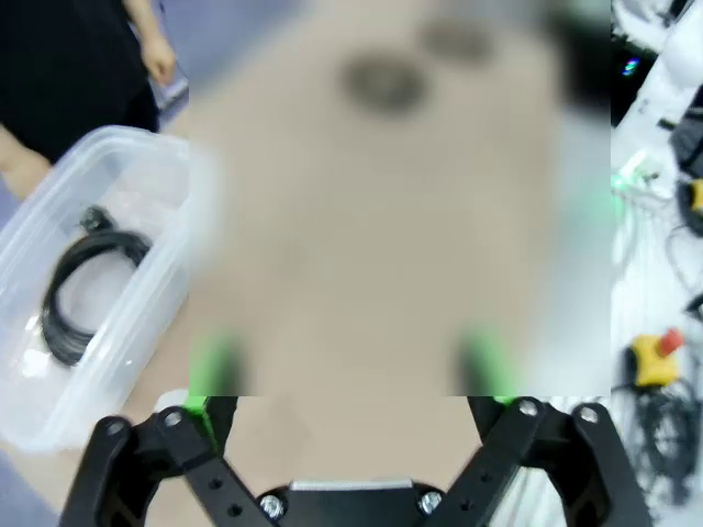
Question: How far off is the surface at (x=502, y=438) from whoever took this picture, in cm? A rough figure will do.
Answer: The camera is 9 centimetres from the surface at (x=502, y=438).

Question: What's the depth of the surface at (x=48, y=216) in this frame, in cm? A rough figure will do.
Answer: It's roughly 37 centimetres from the lens.

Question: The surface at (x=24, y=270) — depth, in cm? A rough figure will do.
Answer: The surface at (x=24, y=270) sits about 35 centimetres away.

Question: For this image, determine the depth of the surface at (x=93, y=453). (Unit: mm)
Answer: About 78 millimetres.

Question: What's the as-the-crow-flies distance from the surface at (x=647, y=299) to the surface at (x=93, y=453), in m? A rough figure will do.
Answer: Straight line: 0.81 metres.

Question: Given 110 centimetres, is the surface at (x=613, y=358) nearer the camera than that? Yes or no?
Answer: Yes

